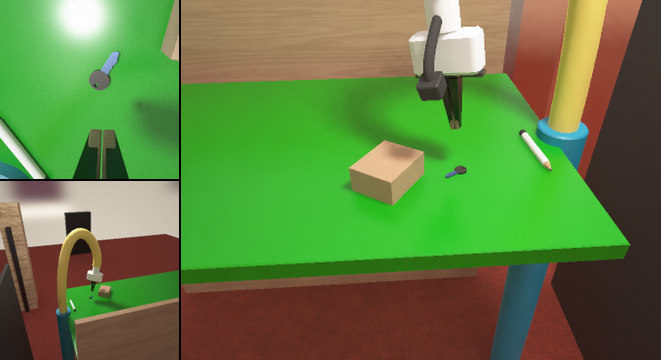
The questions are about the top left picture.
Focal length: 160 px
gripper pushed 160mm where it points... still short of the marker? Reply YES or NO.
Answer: NO
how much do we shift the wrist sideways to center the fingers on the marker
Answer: Left: 108mm
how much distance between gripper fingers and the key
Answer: 69mm
